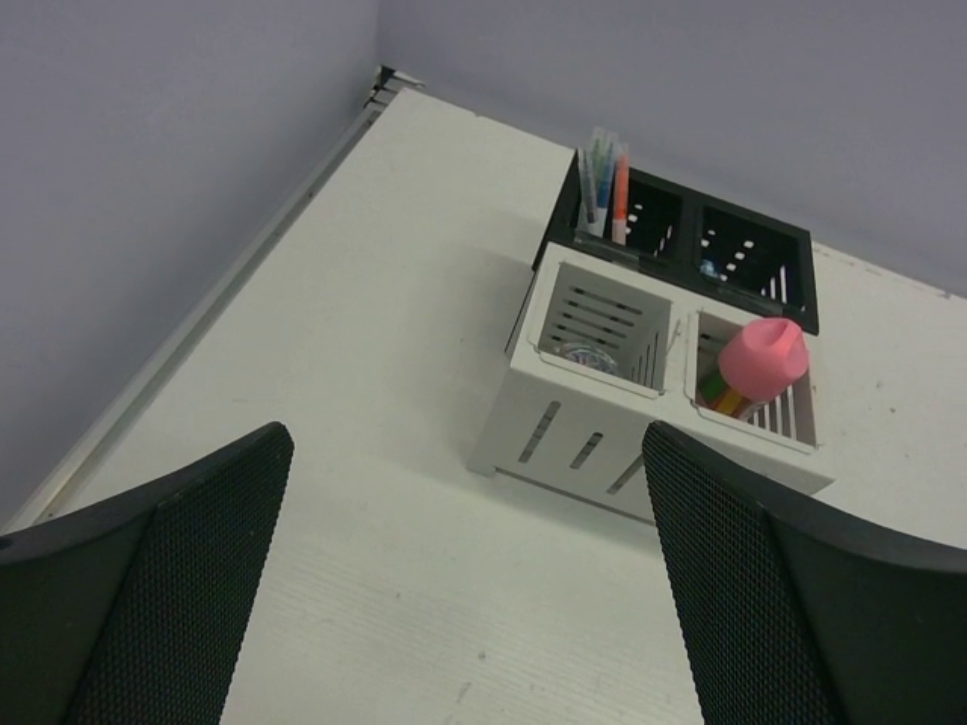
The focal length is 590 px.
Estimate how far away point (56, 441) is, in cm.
38.3
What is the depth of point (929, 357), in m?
0.58
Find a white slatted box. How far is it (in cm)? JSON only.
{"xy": [565, 426], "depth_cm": 34.1}
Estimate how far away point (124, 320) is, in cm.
41.9
